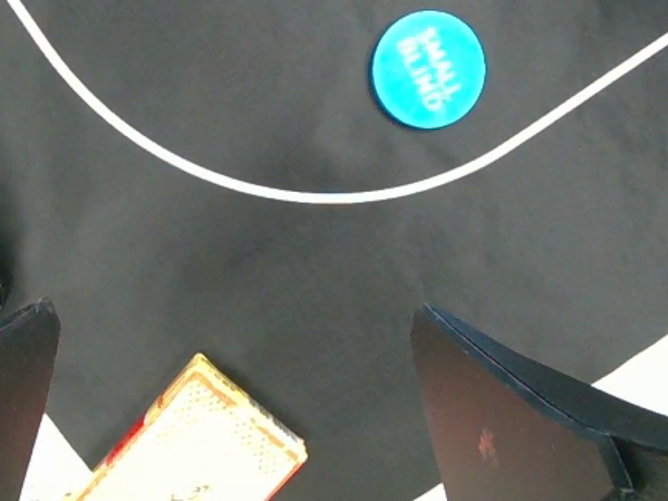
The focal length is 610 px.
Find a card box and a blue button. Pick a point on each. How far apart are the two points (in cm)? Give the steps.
Card box: at (186, 475), depth ≈ 26.2 cm
Blue button: at (427, 67), depth ≈ 26.3 cm
Offset across the image ≈ 20.6 cm
Depth offset = 26.3 − 26.2 = 0.1 cm
Total distance = √(offset across the image² + depth offset²) = √(20.6² + 0.1²) = 20.6 cm
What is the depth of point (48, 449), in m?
0.28
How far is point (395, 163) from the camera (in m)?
0.27
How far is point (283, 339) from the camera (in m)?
0.28
